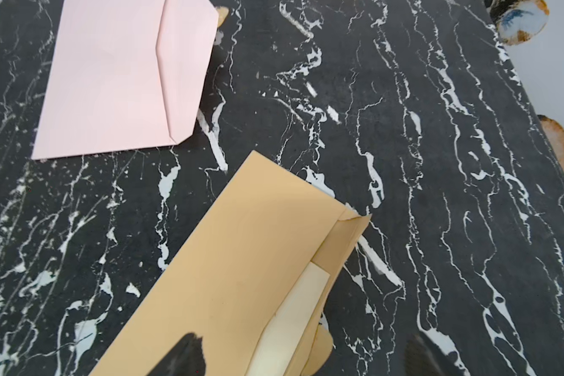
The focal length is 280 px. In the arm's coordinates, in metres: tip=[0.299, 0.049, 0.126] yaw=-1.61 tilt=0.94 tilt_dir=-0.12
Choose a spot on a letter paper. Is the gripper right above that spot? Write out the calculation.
Letter paper: at (285, 335)
Spot straight below the gripper: (288, 343)
Gap right in the image ≈ -0.002 m
Gap up in the image ≈ 0.004 m
Image right, in the arm's axes = (cos(yaw), sin(yaw)) = (cos(-1.61), sin(-1.61)) = (-0.039, -0.999)
Image up, in the arm's axes = (-sin(yaw), cos(yaw)) = (0.999, -0.039)
Move = gap right × image right + gap up × image up = -0.002 × (-0.039, -0.999) + 0.004 × (0.999, -0.039) = (0.004, 0.002) m
Target = tip + move = (0.299, 0.049) + (0.004, 0.002) = (0.303, 0.051) m
Length of the move = √(0.004² + 0.002²) = 0.004 m
Lined up (within 0.02 m)? 0.004 < 0.02, so yes
